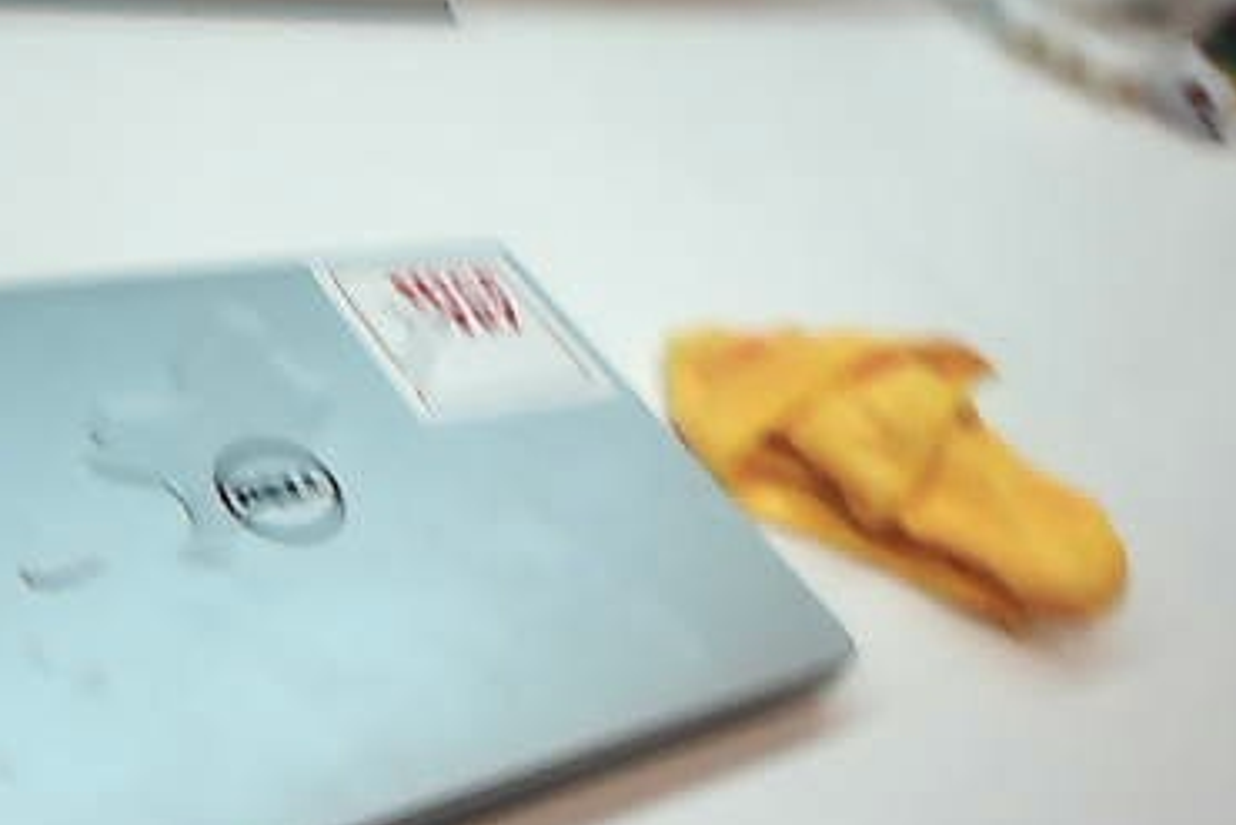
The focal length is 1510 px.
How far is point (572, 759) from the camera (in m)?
0.418
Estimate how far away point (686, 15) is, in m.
0.952
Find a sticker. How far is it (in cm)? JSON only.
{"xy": [452, 325], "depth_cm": 56.7}
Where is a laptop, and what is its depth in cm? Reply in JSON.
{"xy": [98, 586], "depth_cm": 41.4}
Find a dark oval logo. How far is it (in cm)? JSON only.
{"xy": [275, 485], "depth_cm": 46.6}
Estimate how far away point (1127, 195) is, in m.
0.940
